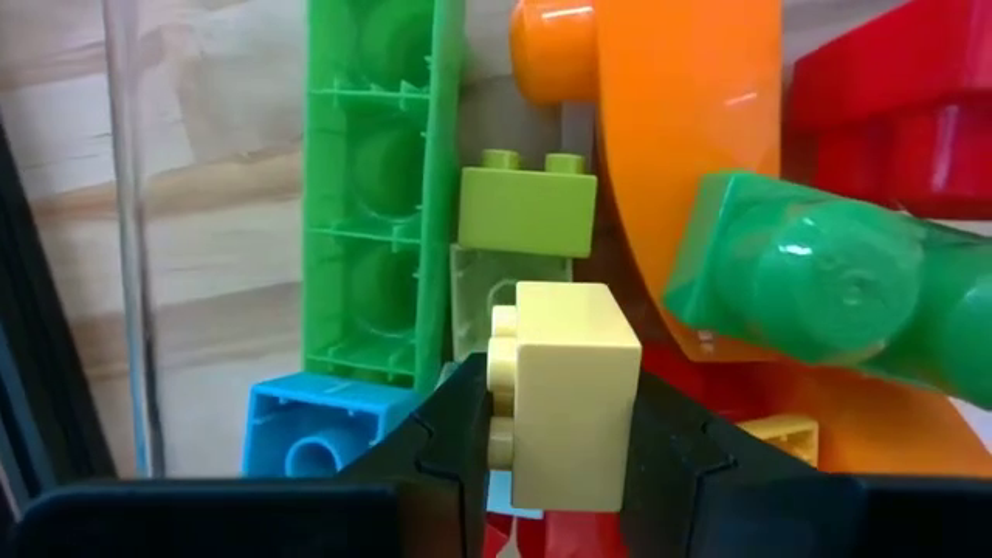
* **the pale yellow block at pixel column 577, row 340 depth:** 8.1 cm.
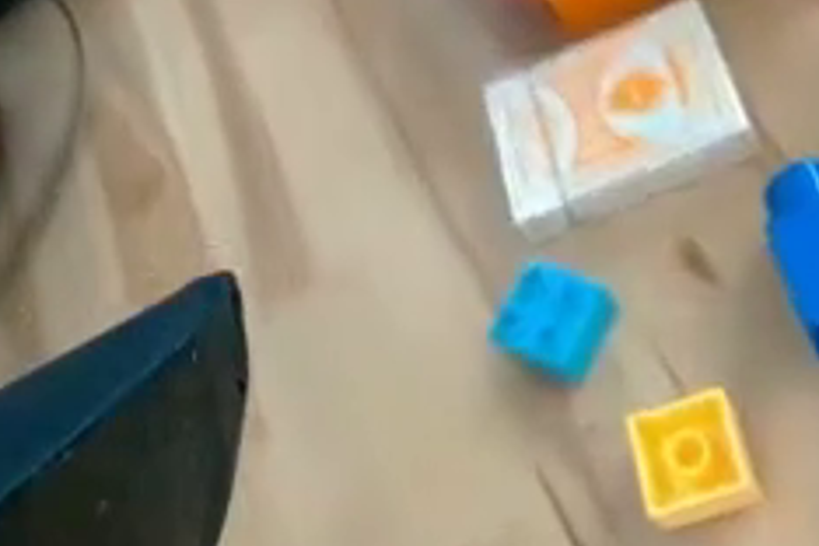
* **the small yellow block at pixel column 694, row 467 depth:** 34.6 cm.
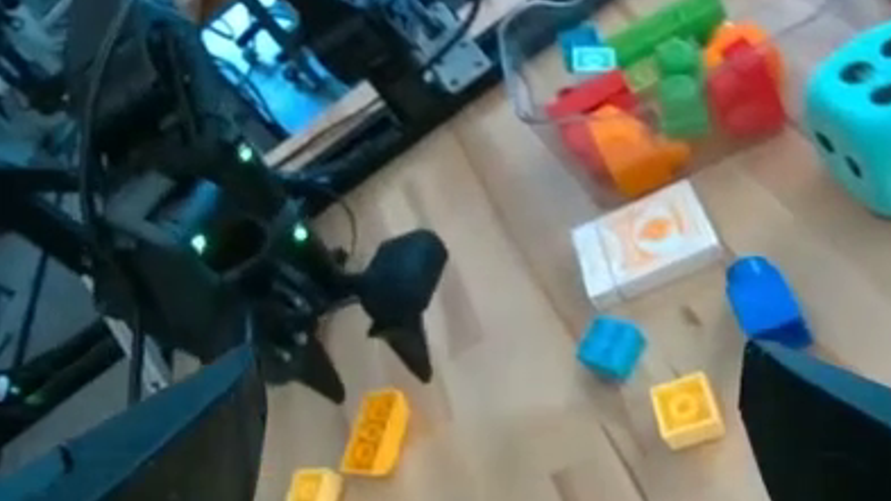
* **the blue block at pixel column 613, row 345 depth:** 46.9 cm.
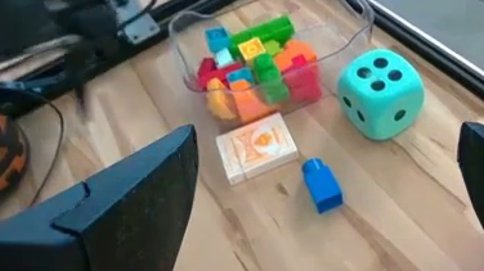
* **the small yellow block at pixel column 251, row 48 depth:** 60.4 cm.
